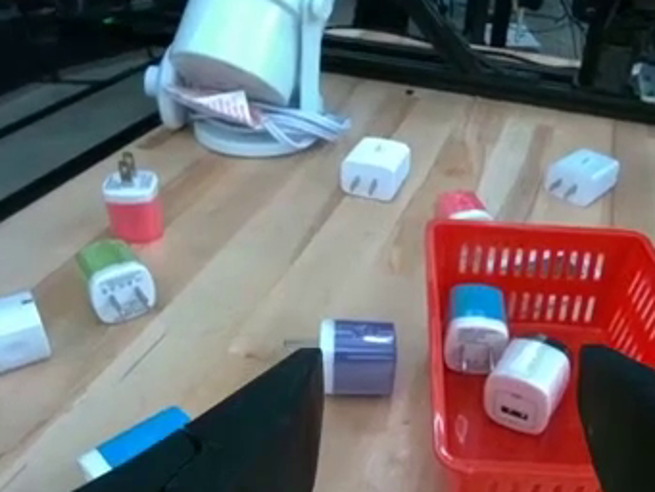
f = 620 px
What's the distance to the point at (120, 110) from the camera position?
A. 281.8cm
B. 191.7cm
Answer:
A
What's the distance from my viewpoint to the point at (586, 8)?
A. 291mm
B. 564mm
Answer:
B
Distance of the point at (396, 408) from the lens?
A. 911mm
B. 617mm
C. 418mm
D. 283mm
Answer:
D
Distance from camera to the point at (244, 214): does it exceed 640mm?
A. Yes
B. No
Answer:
B
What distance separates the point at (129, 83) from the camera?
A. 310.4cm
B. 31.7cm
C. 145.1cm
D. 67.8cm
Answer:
A
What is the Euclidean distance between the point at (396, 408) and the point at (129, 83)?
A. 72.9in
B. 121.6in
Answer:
B
